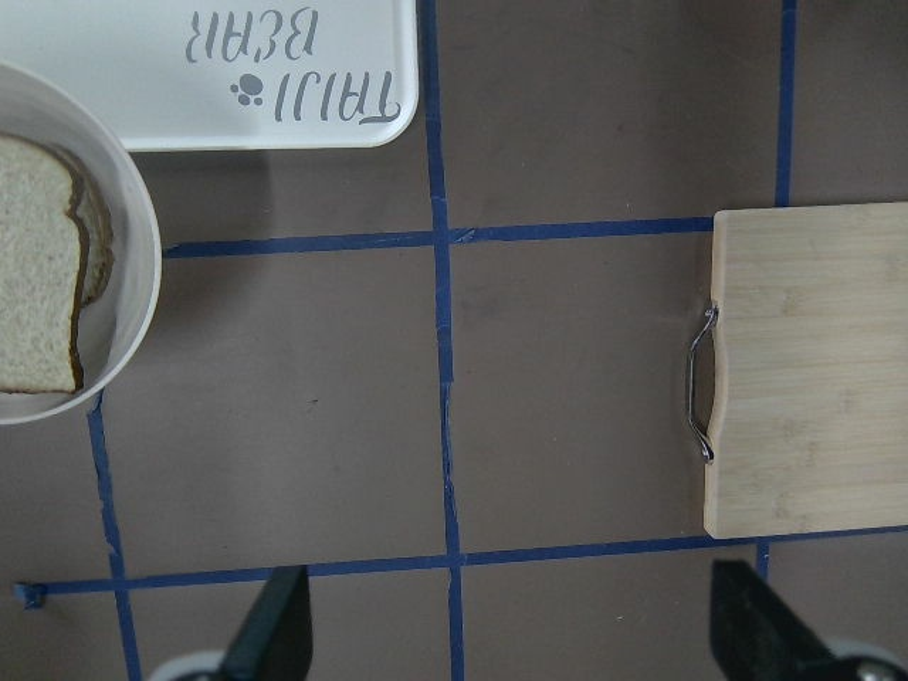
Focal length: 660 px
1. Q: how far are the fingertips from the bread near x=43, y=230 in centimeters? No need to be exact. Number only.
31
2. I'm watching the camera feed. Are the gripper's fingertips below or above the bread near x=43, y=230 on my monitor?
below
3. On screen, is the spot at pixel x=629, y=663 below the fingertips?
yes
